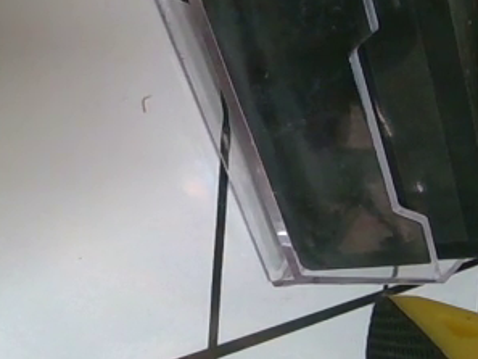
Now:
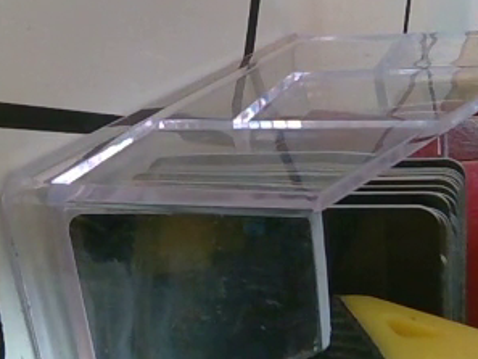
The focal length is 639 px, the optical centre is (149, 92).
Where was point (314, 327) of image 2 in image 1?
moved
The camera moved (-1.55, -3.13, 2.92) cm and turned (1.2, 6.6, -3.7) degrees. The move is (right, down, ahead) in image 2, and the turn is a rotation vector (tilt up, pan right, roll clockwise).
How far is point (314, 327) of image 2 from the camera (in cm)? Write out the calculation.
Match in image 1: it moved, so can't triangulate
Estimated depth ≈ 8.8 cm
